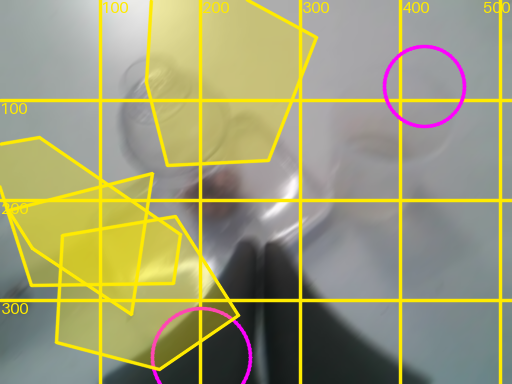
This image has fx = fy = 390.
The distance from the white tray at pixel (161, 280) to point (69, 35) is 430mm.
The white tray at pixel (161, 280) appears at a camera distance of 417mm.
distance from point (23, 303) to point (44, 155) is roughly 189mm
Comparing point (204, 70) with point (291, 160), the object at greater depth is point (204, 70).
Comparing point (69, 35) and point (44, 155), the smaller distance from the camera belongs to point (44, 155).
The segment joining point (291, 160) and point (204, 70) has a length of 188mm.
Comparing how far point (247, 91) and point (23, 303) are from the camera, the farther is point (247, 91).
